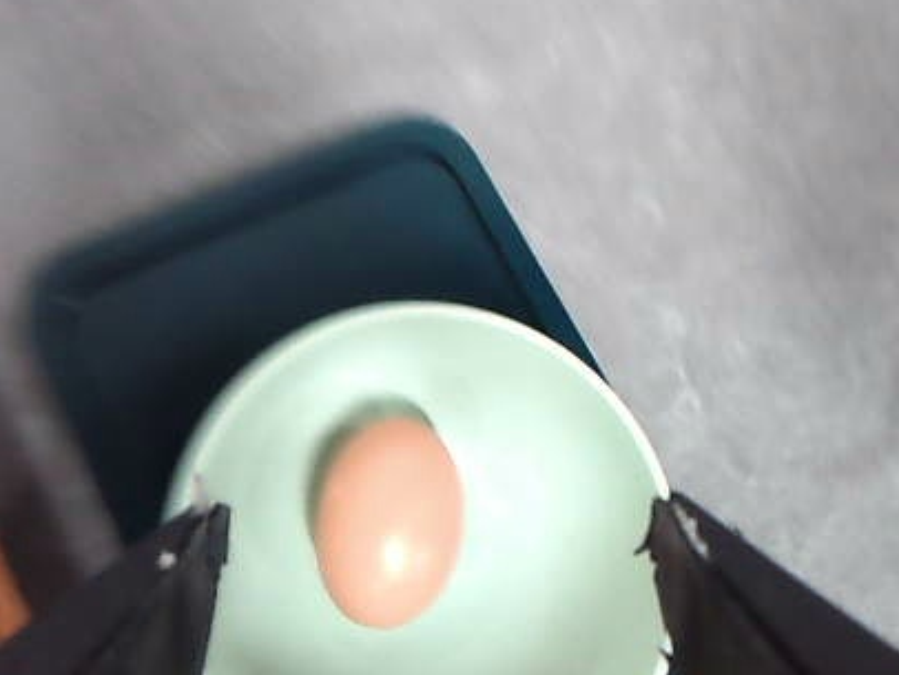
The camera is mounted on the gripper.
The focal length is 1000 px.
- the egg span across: 2 inches
